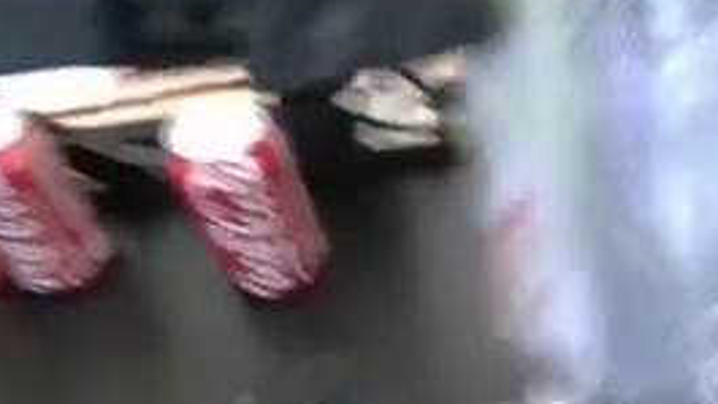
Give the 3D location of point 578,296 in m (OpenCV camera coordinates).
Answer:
(0.042, 0.018, 0.163)

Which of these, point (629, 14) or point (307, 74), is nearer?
point (629, 14)

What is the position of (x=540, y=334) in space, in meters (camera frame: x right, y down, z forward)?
(0.037, 0.027, 0.175)

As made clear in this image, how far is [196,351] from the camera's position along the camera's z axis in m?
0.573

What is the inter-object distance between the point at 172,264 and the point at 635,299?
50.3cm

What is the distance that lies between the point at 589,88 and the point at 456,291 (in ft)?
1.425

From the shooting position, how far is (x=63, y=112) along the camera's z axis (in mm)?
774

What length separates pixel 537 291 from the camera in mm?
167

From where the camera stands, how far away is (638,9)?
0.127 m

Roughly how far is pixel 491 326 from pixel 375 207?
137mm

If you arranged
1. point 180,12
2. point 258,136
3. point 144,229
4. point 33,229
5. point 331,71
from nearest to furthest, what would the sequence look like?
1. point 331,71
2. point 180,12
3. point 258,136
4. point 33,229
5. point 144,229

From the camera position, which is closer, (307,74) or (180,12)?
(307,74)

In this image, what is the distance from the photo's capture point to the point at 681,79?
0.132 metres

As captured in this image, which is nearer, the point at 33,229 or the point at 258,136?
the point at 258,136

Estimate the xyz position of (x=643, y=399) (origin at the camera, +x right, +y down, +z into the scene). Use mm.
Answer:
(60, 42, 178)

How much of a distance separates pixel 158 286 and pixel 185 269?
0.020 meters

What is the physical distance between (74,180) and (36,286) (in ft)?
0.250

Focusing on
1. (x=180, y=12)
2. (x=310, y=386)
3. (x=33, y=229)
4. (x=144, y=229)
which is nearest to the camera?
(x=310, y=386)

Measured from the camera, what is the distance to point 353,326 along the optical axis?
22.03 inches

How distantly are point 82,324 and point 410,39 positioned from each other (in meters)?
0.503

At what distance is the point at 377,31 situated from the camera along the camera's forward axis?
0.165m

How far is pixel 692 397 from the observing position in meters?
0.177

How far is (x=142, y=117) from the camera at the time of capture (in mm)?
734
